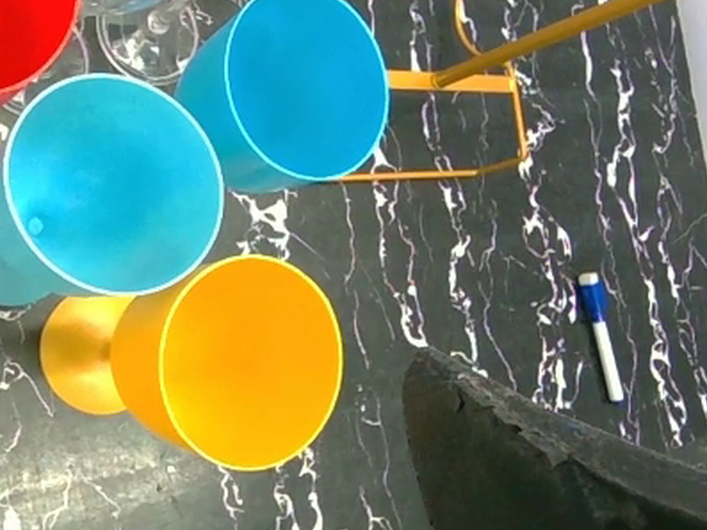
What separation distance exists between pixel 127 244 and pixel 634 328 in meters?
0.524

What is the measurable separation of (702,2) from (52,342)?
0.716 metres

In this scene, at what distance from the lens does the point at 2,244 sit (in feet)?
0.873

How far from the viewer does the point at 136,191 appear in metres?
0.326

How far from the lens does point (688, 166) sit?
798mm

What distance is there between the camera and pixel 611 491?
0.086m

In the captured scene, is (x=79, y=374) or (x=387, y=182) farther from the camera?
(x=387, y=182)

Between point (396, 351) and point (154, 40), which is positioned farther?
point (396, 351)

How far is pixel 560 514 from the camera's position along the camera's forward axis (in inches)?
3.72

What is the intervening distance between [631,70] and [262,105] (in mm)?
473

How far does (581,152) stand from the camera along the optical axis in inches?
27.70

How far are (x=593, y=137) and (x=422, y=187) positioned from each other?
205 millimetres

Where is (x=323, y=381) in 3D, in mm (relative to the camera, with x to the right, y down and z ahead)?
(-14, 48, 324)

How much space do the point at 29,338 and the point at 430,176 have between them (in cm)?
32.0

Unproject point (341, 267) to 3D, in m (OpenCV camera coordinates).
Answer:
(-0.011, 0.002, 0.537)

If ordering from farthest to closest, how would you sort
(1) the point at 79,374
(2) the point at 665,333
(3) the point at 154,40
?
(2) the point at 665,333 > (3) the point at 154,40 > (1) the point at 79,374

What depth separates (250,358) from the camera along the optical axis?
0.345m

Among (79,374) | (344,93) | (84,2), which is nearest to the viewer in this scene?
(84,2)

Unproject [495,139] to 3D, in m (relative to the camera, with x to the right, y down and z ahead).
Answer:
(0.107, -0.099, 0.642)

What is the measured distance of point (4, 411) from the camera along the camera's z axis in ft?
1.270

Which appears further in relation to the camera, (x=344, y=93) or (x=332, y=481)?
(x=332, y=481)

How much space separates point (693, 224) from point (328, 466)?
1.508ft

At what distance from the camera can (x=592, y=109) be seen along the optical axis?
0.718 meters
